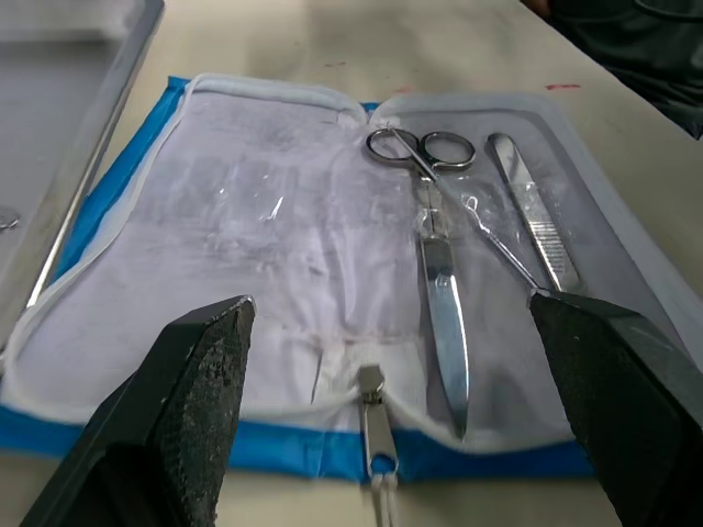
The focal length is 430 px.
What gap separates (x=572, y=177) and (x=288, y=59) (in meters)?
0.181

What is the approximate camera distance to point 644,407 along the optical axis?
0.062 meters

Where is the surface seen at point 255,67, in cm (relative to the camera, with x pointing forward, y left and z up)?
(24.8, 5.6, 11.3)

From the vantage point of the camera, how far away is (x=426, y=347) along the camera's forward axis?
0.106 meters

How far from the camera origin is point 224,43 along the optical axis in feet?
0.905

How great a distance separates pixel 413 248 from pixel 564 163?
3.08 inches

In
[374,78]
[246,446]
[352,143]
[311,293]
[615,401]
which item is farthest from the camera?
[374,78]

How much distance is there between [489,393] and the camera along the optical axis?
0.317 ft

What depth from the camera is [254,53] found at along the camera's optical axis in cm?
26.4

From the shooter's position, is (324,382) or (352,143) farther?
(352,143)

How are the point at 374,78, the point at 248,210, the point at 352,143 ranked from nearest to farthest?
the point at 248,210 < the point at 352,143 < the point at 374,78

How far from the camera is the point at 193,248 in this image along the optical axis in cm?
12.7

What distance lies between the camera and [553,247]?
5.15 inches

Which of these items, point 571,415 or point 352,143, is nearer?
point 571,415

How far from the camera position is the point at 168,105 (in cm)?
19.3

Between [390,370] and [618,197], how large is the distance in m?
0.112

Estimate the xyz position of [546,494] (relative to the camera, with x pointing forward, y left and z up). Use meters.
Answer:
(0.085, -0.039, -0.047)

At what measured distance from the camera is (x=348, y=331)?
0.108 meters

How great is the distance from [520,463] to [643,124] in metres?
0.181

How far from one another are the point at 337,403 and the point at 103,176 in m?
0.124

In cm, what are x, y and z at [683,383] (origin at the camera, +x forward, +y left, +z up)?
(6.0, -4.7, -1.7)

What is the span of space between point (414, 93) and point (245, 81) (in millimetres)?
82
